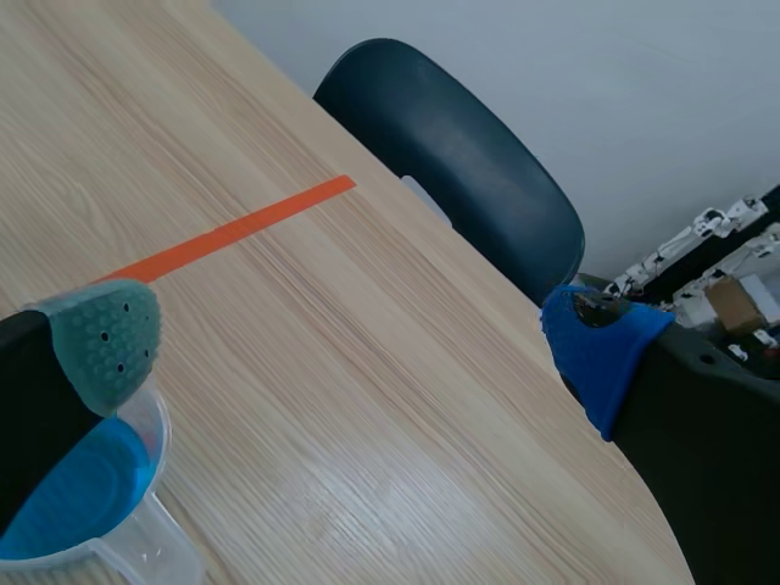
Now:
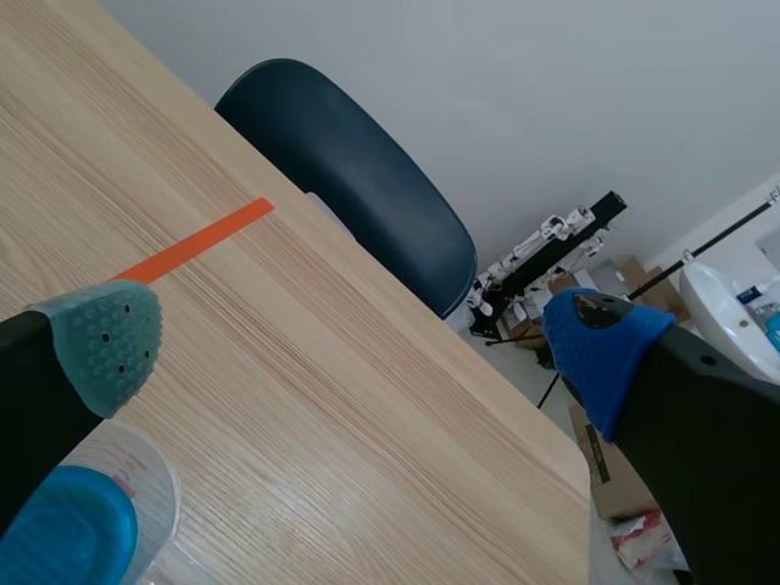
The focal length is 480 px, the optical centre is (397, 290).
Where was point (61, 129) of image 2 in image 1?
[159, 113]
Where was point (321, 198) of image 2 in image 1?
[417, 180]
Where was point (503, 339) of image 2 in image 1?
hidden
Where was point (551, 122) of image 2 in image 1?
[706, 97]
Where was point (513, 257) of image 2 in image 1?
[658, 258]
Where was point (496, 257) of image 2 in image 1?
[637, 258]
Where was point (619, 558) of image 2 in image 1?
out of view
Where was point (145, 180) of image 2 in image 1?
[228, 157]
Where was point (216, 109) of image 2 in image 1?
[314, 95]
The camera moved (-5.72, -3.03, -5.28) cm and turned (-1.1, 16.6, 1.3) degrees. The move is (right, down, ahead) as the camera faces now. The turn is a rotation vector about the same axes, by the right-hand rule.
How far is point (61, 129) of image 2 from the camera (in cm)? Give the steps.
In image 1: (159, 113)
Lens distortion: small
Without the rotation = (159, 113) rotated by (1.1, -16.6, -1.3) degrees = (-59, 69)
Disparity in x = -59 - 61 = -120 px
Pixels from centre = -59 - 397 = -456 px
Depth = (focal length * move right - pixels from centre * move ahead) / disparity = (480 * (-5.72) - (-456) * (-5.28)) / (-120) = (-2745.6 - 2407.68) / (-120) = -5153.28 / (-120) = 42.9 cm
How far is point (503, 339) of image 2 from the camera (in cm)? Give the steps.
In image 1: hidden, so can't triangulate
Estimated depth ≈ 200.7 cm
